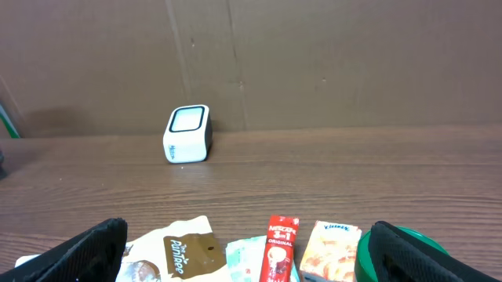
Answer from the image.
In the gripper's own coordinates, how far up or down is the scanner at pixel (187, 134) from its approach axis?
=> 135 millimeters down
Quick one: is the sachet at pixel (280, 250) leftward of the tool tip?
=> No
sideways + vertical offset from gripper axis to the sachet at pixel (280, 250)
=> 32 millimeters right / 142 millimeters down
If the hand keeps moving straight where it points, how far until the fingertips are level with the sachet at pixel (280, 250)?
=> 120 millimeters
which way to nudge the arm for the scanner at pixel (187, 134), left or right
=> Left
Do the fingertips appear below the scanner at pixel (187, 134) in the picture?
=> Yes
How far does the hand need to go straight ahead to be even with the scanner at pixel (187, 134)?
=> 408 millimeters
